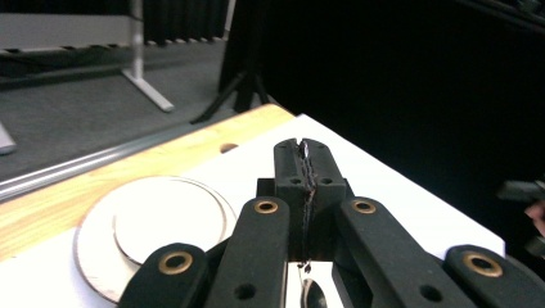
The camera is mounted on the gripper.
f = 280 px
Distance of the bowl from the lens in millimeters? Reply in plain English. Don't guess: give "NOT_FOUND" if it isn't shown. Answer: The camera is 335 millimeters from the bowl.
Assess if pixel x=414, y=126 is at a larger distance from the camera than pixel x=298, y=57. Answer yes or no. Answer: no
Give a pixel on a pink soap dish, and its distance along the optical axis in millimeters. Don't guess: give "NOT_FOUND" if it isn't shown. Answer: NOT_FOUND
